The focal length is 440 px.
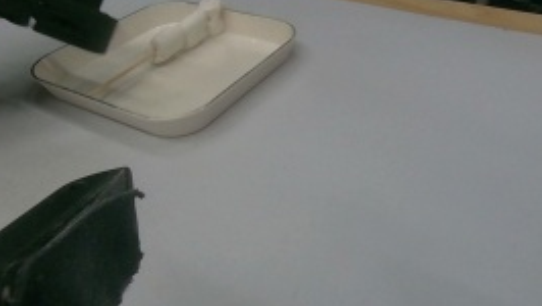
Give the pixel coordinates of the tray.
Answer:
(223, 90)

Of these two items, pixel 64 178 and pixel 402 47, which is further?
pixel 402 47

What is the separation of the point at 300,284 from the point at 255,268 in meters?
0.021

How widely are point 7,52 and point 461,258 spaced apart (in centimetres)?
38.9

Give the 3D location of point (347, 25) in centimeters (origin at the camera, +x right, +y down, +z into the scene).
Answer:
(6.7, -11.1, 38.3)

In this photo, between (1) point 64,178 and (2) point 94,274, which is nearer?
(2) point 94,274

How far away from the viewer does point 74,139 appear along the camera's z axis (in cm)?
28.2

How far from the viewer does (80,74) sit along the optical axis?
1.134ft

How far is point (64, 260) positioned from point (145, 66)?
0.985ft

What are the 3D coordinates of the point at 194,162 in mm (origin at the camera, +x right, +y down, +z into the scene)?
(-43, 5, 255)

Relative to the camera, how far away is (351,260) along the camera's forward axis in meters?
0.191

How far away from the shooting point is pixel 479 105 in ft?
0.895

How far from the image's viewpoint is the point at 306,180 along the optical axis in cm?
23.4

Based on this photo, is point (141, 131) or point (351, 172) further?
point (141, 131)

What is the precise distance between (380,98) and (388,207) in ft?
0.321

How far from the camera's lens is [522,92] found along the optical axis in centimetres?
27.9

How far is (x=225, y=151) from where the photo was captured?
10.20 inches

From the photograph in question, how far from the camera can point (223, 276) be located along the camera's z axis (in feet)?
0.631
